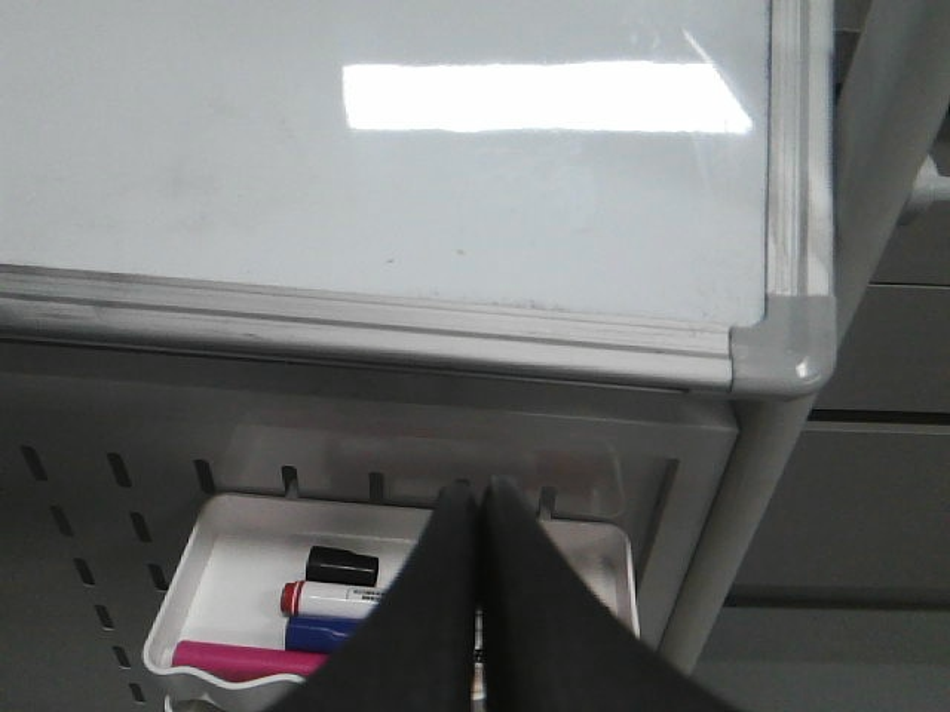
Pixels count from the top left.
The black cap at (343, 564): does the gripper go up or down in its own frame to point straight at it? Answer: down
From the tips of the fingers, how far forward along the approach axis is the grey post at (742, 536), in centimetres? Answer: around 17.1 centimetres
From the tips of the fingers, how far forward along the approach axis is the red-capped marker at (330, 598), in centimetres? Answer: around 16.5 centimetres
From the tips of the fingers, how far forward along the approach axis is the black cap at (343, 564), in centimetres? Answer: around 18.0 centimetres
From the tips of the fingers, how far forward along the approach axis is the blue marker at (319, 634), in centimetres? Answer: around 14.8 centimetres
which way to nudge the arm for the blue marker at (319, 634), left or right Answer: left
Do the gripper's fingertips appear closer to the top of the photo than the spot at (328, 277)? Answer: no
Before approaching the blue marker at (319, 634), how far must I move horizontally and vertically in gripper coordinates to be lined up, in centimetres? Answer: left by 6.7 centimetres, then down by 15.4 centimetres
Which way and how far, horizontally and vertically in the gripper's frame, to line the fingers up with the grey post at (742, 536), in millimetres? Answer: right by 117 millimetres, then down by 123 millimetres
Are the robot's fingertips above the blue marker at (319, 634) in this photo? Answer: yes
